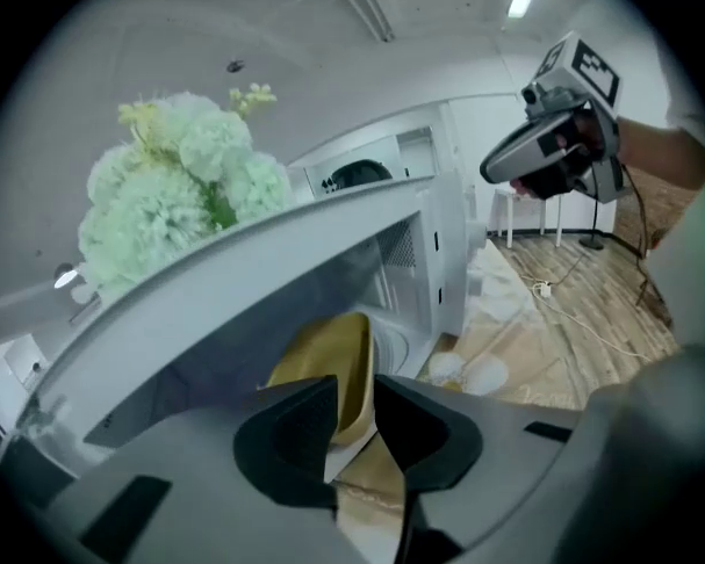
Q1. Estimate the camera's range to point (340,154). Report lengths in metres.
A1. 4.345 m.

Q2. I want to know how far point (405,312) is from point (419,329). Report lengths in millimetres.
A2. My estimate is 35 mm.

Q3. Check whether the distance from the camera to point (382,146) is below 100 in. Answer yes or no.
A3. No

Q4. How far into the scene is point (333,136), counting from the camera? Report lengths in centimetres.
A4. Approximately 257.5 cm.

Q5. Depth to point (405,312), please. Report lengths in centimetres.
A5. It's 26.6 cm away.

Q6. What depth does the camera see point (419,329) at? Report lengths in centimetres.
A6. Point (419,329) sits about 26.3 cm away.

